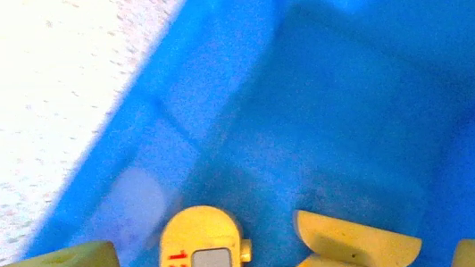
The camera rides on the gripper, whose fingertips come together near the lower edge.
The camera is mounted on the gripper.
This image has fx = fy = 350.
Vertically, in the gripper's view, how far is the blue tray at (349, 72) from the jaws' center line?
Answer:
Around 0.005 meters up, I think.
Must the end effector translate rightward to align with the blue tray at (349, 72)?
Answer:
Yes
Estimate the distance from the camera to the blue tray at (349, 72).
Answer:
Around 0.224 meters.
